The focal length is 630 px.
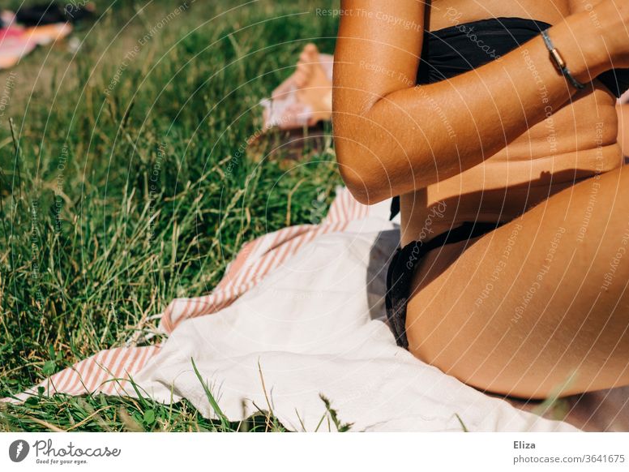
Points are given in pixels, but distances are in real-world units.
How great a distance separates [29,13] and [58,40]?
469 millimetres

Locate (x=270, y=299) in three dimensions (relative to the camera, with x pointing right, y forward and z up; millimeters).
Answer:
(-70, 1008, -101)

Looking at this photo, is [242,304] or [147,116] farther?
[147,116]

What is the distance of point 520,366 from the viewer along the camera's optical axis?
705 mm

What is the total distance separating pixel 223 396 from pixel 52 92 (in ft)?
3.63

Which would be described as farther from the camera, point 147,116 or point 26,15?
point 26,15

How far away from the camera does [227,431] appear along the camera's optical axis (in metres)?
0.80

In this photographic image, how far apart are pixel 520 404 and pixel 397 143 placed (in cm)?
39

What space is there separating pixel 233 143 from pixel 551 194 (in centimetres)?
82

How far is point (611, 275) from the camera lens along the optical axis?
58cm

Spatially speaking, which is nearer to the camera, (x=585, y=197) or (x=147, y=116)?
(x=585, y=197)

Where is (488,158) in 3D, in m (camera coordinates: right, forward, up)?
(0.19, 0.68, 0.08)

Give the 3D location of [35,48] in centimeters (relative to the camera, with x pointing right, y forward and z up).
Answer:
(-104, 235, 70)

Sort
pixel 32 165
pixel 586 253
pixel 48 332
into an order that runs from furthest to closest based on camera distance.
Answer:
pixel 32 165, pixel 48 332, pixel 586 253

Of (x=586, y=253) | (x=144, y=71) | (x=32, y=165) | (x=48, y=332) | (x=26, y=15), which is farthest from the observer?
(x=26, y=15)

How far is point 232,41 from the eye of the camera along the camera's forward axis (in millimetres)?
1743

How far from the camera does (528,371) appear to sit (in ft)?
2.32

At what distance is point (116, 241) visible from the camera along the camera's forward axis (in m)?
1.07

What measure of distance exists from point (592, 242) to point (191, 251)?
78 cm

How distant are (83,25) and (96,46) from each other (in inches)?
22.4

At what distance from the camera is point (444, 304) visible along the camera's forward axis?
2.41 feet

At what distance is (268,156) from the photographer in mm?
1354

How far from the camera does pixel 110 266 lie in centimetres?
105
